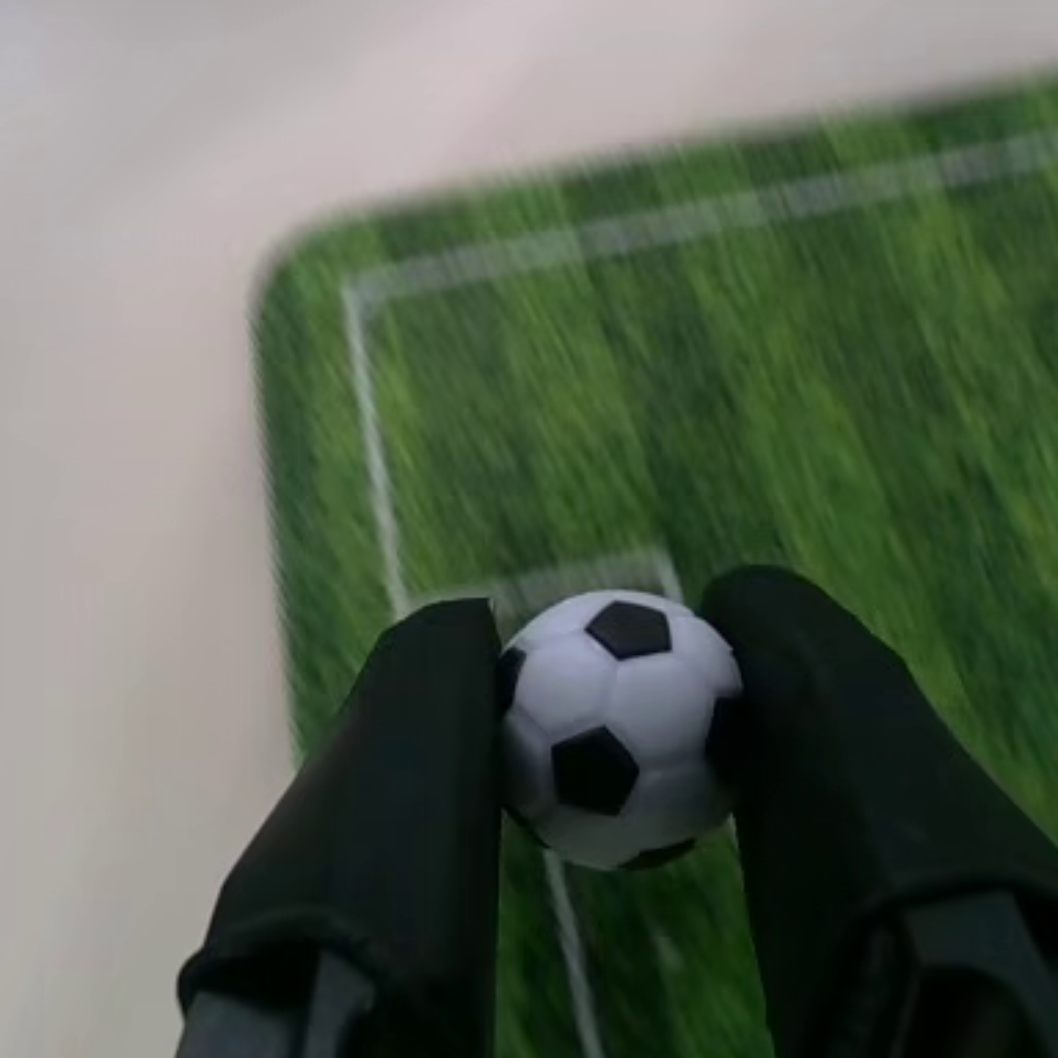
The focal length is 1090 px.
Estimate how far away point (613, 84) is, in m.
0.170
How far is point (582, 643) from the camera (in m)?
0.086
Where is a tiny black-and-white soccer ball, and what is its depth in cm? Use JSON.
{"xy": [618, 720], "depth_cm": 8.3}
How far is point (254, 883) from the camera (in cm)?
6.3
